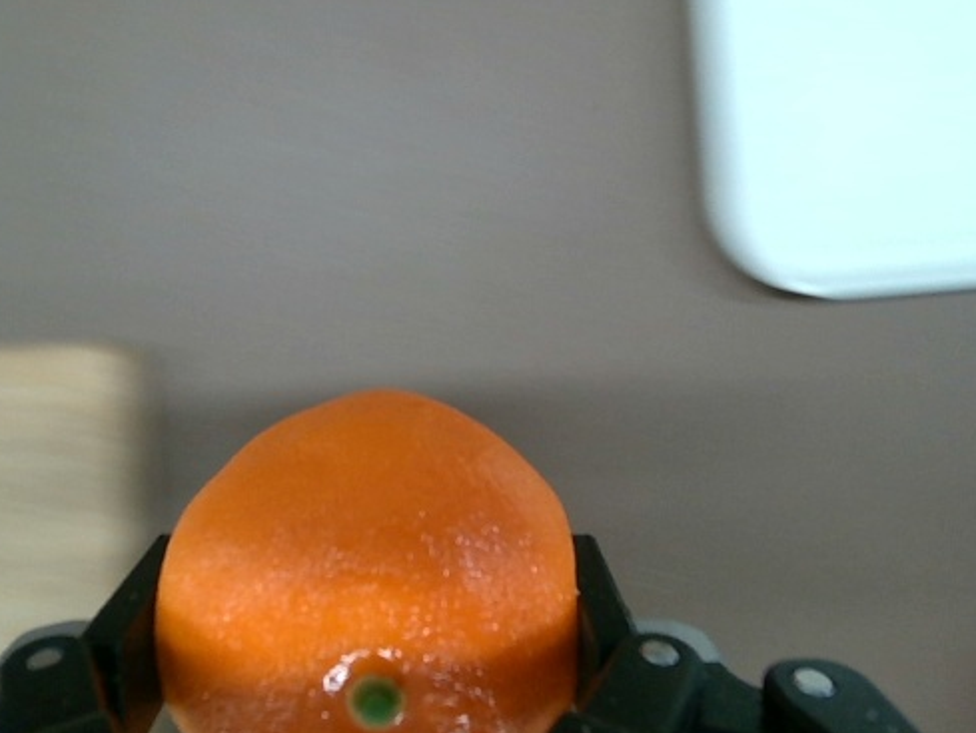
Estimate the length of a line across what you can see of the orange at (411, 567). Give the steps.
Real size ~ 6.7 cm
Edges: (162, 567), (573, 567)
Size in the image = 573 - 162 = 411 px
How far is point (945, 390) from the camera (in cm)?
26.8
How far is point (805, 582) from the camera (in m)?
0.262
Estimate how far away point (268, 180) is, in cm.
25.2
